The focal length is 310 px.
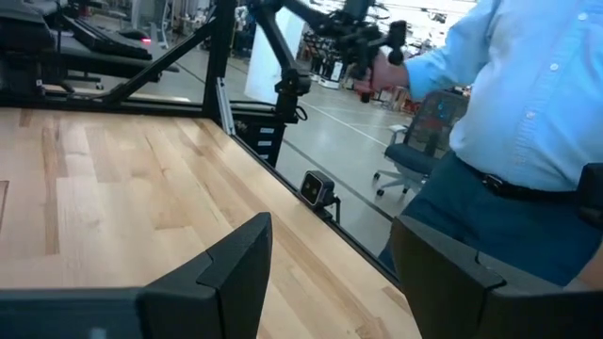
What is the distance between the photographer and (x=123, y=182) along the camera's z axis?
421 millimetres

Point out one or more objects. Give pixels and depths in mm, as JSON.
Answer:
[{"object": "light blue shirt", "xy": [528, 85], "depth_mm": 451}]

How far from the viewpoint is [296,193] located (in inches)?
21.01

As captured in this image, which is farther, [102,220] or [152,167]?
[152,167]

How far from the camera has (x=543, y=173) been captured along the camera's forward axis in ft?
1.472

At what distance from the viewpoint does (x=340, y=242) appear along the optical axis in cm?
42.6

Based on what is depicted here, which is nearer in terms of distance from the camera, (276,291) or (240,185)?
(276,291)

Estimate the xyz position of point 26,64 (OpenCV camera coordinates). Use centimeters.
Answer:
(-49.1, -19.1, 53.4)

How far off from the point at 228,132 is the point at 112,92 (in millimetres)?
253

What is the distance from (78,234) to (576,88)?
0.642 metres

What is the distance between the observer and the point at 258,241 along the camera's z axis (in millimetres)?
85

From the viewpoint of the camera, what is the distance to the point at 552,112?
43.0 cm

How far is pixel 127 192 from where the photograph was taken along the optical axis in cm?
40.3

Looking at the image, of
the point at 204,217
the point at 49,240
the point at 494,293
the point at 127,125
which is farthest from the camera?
the point at 127,125

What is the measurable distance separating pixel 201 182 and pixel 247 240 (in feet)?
1.396

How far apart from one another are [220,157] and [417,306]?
1.779 feet

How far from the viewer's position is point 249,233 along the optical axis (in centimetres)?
8.6

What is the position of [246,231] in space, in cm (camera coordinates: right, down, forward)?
(-1.7, 1.7, 8.8)
